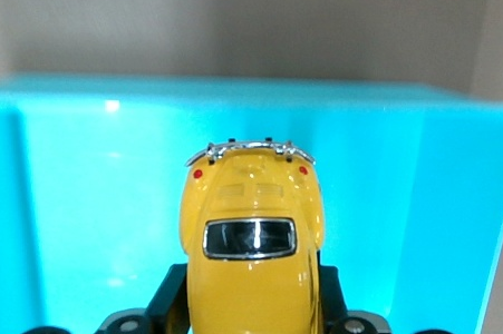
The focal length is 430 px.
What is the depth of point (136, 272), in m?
0.331
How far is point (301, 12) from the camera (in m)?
0.298
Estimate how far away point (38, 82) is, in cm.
24.7
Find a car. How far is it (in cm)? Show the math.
Pixel: (252, 283)
Endpoints: (186, 265), (319, 262)
Size in the image = sqrt((319 - 186)^2 + (265 - 262)^2) = 133 px
True size: about 4.0 cm
Distance from the camera = focal length * true size / size in the image = 430 * 4.0 / 133 = 12.9 cm
